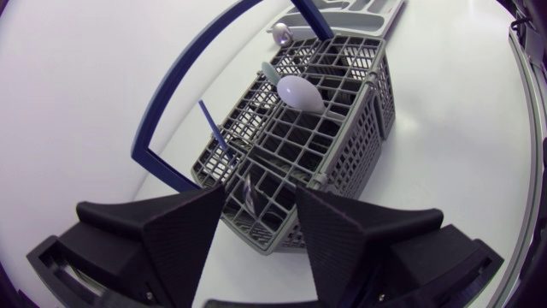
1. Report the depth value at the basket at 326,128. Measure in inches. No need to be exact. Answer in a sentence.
From where the picture was taken, the basket at 326,128 is about 6 in away.
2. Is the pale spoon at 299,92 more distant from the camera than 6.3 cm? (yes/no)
Yes.
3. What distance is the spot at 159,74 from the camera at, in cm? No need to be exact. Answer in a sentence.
Along the camera's viewing axis, the spot at 159,74 is 57 cm out.
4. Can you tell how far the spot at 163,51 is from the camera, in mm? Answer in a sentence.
Relative to the camera, the spot at 163,51 sits at a depth of 557 mm.
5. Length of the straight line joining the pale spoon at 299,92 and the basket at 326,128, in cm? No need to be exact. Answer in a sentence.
The pale spoon at 299,92 and the basket at 326,128 sit about 3 cm from each other.
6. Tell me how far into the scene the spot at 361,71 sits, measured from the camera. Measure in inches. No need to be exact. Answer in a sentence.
The spot at 361,71 appears at a camera distance of 6 in.
